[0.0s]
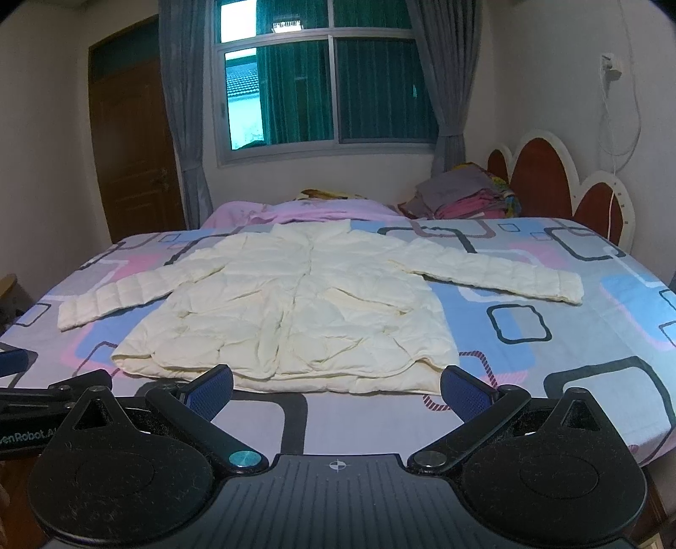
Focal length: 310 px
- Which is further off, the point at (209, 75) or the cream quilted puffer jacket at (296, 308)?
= point at (209, 75)
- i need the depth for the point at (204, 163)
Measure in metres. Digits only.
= 2.02
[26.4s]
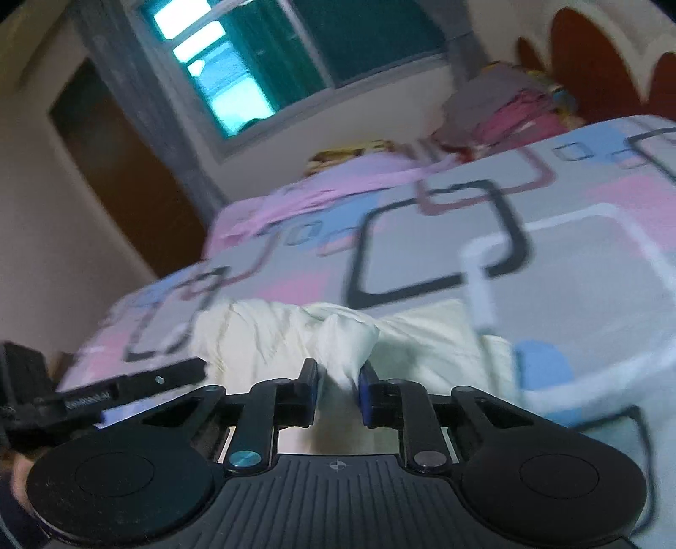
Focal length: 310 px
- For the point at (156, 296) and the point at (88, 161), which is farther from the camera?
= point at (88, 161)
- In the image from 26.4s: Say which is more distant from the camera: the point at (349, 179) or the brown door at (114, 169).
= brown door at (114, 169)
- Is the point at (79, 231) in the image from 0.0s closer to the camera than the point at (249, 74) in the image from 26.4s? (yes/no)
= No.
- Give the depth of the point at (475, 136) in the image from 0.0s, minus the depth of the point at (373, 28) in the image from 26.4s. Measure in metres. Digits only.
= 0.64
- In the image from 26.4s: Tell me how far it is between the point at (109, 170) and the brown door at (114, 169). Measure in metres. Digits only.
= 0.06
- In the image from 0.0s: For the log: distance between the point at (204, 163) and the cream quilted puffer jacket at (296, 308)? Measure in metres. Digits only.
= 2.03
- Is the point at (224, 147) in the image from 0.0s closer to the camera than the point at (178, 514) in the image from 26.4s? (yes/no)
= No.
